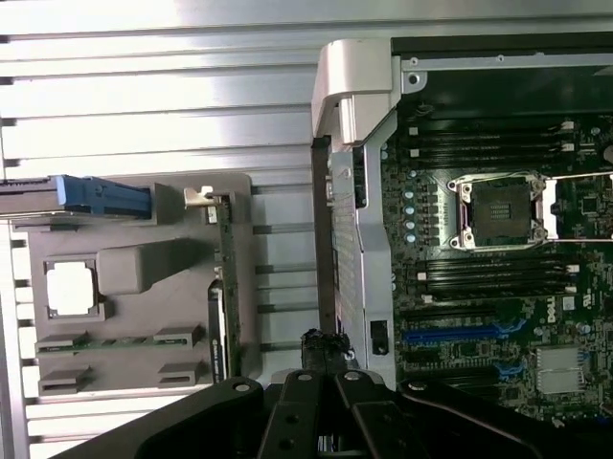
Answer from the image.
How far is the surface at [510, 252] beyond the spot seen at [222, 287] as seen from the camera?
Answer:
65 millimetres
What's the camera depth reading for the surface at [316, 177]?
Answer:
358 millimetres
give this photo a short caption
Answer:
robot gripper over an open computer and parts tray
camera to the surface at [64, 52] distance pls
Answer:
366 millimetres
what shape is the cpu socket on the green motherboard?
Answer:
roughly square
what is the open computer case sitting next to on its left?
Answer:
a grey tray holding computer parts
